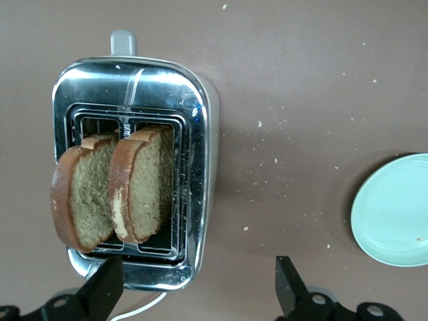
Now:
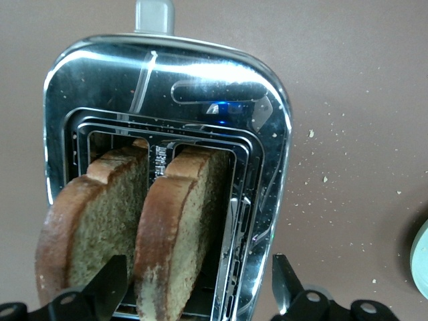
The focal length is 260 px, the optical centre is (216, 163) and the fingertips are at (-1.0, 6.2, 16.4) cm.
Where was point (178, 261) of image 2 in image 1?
[137, 191]
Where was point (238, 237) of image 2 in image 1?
[183, 185]
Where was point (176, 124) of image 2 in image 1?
[135, 109]
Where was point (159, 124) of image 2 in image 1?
[125, 110]
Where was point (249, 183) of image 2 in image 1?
[185, 146]
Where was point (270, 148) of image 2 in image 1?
[193, 120]
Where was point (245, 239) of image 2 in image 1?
[187, 186]
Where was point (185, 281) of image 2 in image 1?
[148, 214]
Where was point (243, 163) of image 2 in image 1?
[178, 132]
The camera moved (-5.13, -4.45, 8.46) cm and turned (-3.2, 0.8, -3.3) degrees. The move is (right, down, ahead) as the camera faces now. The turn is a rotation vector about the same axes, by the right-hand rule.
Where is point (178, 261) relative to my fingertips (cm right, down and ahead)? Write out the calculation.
Match in image 1: (137, 191)
Lens distortion: small
Without the rotation = (137, 191) rotated by (3.2, -0.8, 3.3) degrees = (132, 172)
Parallax in y = 172 - 261 = -89 px
Pixels from centre = 172 - 163 = 9 px
Depth = (focal length × move down - pixels from centre × move ahead) / parallax = (260 × (-4.45) - 9 × 8.46) / (-89) = (-1157 - 76.14) / (-89) = -1233.14 / (-89) = 13.9 cm
Right of the camera = (x - centre x) × depth / focal length = (178 - 216) × 13.9 / 260 = -2.0 cm
Down from the camera = (y - centre y) × depth / focal length = (261 - 163) × 13.9 / 260 = 5.2 cm
From the fingertips = (right, down, depth) - fingertips = (-2.0, 5.2, 13.9) - (-1.0, 6.2, 16.4) = (-1.0, -1.0, -2.5) cm
Between the fingers? maybe
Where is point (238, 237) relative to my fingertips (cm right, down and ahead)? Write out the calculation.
Match in image 1: (183, 185)
Lens distortion: small
Without the rotation = (183, 185) rotated by (3.2, -0.8, 3.3) degrees = (179, 168)
Parallax in y = 168 - 237 = -69 px
Pixels from centre = 168 - 163 = 5 px
Depth = (focal length × move down - pixels from centre × move ahead) / parallax = (260 × (-4.45) - 5 × 8.46) / (-69) = (-1157 - 42.3) / (-69) = -1199.3 / (-69) = 17.4 cm
Right of the camera = (x - centre x) × depth / focal length = (238 - 216) × 17.4 / 260 = 1.5 cm
Down from the camera = (y - centre y) × depth / focal length = (237 - 163) × 17.4 / 260 = 5.0 cm
From the fingertips = (right, down, depth) - fingertips = (1.5, 5.0, 17.4) - (-1.0, 6.2, 16.4) = (2.5, -1.2, 1.0) cm
Between the fingers? maybe
